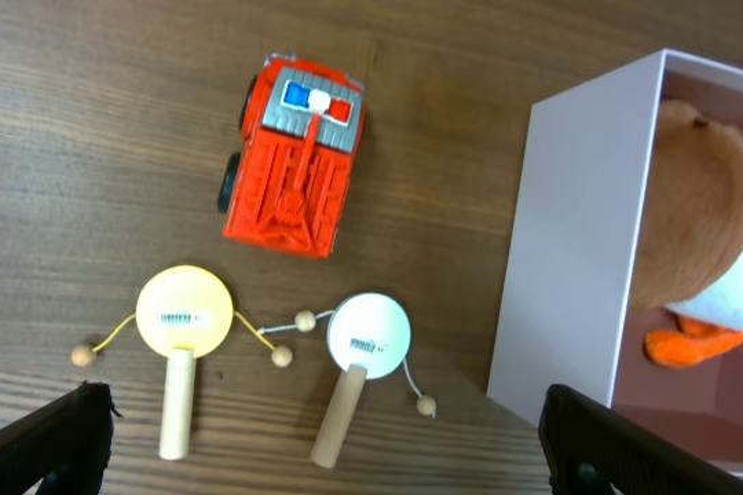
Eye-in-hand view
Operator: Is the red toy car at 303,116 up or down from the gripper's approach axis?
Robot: up
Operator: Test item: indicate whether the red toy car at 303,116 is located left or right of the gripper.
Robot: left
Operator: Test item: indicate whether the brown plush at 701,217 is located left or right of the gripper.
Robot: right
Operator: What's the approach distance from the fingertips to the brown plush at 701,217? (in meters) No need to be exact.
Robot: 0.12 meters
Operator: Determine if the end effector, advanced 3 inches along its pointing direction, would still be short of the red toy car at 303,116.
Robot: yes
